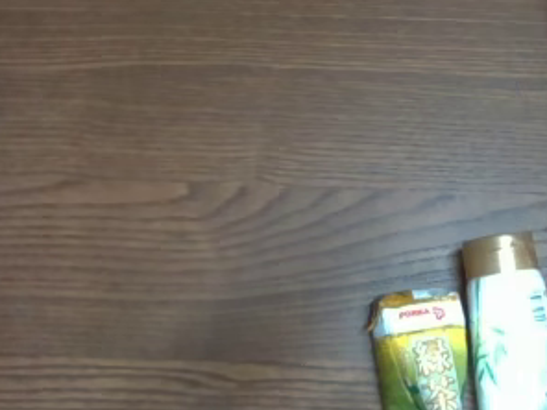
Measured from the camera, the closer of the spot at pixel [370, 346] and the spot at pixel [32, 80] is the spot at pixel [370, 346].
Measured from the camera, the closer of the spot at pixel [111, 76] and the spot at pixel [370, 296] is the spot at pixel [370, 296].
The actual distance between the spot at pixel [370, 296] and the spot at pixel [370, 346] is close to 1.3 inches.
